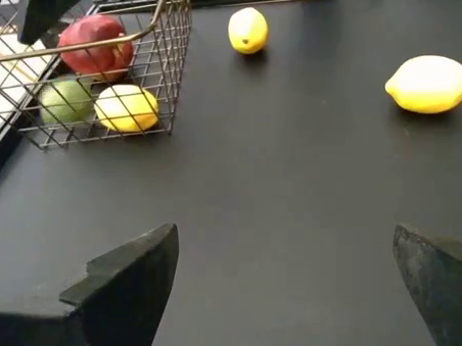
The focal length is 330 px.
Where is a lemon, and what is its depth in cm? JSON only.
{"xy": [127, 107], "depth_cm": 34.8}
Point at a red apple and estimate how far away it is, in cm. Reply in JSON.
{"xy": [84, 32], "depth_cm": 40.1}
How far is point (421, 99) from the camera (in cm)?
30.8
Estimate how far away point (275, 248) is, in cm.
27.0
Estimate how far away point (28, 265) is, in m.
0.29
